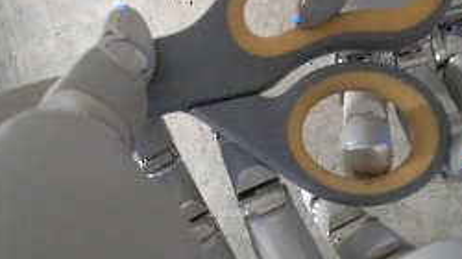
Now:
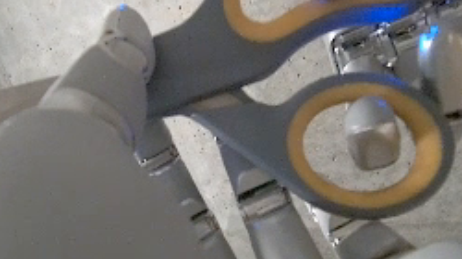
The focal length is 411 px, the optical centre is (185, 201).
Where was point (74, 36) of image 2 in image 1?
[83, 23]
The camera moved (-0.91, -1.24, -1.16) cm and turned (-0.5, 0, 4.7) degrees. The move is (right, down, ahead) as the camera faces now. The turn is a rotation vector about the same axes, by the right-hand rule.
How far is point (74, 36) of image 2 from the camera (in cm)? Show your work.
Match in image 1: (83, 23)
Lens distortion: small, but non-square pixels can throw off triangulation
Estimated depth ≈ 105.8 cm
